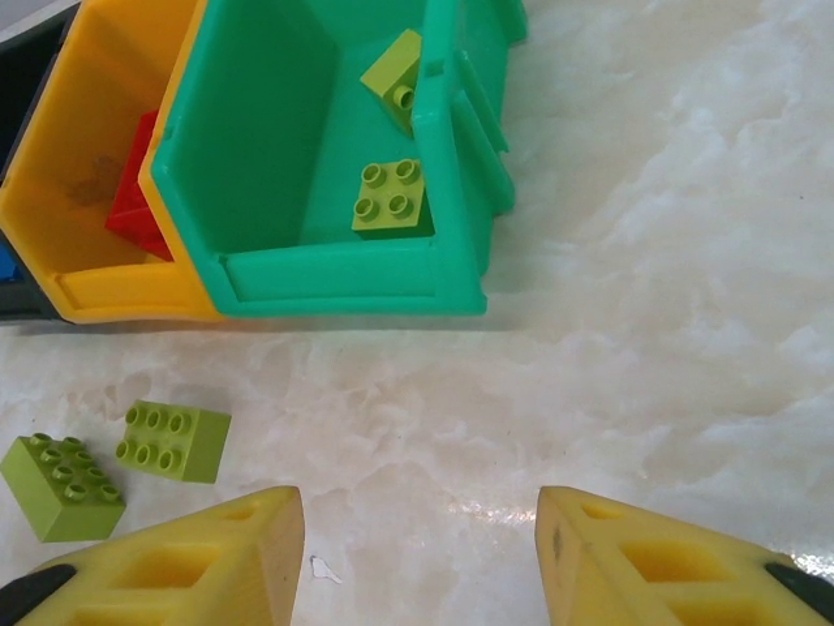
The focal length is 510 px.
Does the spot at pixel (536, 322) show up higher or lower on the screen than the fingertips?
higher
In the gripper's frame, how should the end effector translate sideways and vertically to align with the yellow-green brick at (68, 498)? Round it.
left by 16 centimetres, then down by 11 centimetres
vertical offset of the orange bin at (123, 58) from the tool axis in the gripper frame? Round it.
up by 8 centimetres
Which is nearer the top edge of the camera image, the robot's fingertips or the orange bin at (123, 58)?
the orange bin at (123, 58)
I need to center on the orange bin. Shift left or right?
left
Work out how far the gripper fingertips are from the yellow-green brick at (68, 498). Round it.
~22 centimetres
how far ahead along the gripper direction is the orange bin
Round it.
~26 centimetres
